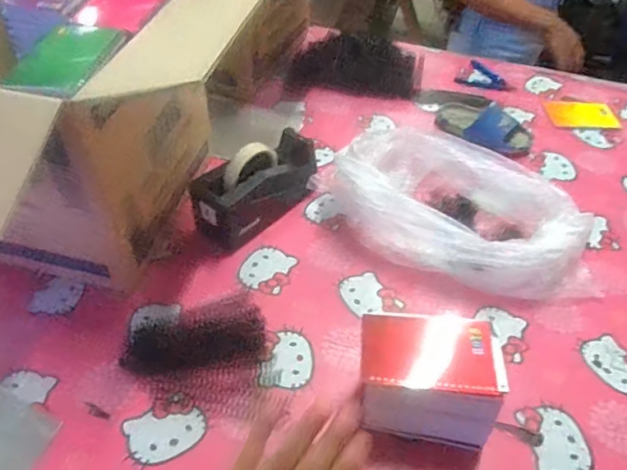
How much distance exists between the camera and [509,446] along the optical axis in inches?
22.77

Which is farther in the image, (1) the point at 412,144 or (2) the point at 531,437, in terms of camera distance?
(1) the point at 412,144

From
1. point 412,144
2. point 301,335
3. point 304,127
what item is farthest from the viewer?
point 304,127

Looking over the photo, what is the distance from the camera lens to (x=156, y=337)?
65.7 cm

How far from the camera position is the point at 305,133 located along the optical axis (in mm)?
981

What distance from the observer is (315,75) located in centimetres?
111.8

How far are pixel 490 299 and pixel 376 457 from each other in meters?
0.276

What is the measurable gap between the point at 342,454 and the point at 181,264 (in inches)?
17.17

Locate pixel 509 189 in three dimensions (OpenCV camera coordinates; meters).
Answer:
(0.306, -0.071, 0.819)

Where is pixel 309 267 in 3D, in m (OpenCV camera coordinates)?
(-0.006, 0.046, 0.749)

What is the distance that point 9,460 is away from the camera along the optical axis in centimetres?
54.6

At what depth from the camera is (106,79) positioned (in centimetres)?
53.7

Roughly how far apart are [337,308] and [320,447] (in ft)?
1.122

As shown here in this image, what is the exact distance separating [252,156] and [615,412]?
0.559m

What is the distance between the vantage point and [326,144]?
3.149ft

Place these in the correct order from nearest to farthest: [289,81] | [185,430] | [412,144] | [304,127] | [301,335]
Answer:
[185,430] → [301,335] → [412,144] → [304,127] → [289,81]

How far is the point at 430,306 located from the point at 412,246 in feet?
0.274

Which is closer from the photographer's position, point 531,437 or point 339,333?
point 531,437

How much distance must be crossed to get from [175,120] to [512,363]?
0.545 metres

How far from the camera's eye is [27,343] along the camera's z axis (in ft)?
2.119

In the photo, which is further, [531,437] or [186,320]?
[186,320]

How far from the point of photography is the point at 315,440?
37.2 centimetres

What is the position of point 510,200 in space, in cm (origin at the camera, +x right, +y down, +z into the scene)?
(30.8, -5.5, 82.0)
